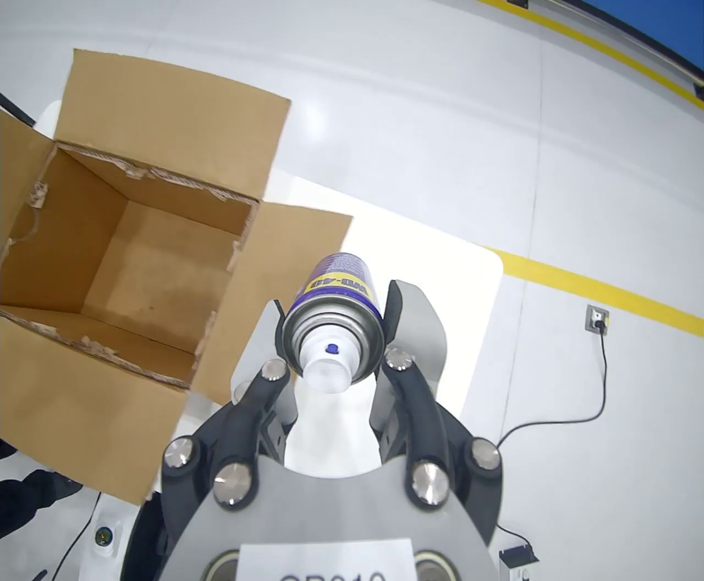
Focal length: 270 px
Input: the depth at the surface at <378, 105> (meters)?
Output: 1.260 m
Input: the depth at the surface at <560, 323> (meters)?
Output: 1.085 m
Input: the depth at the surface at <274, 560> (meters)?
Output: 0.048 m
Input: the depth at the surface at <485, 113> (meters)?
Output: 1.307 m
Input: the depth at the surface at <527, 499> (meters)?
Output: 0.928 m
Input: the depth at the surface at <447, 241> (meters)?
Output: 0.501 m
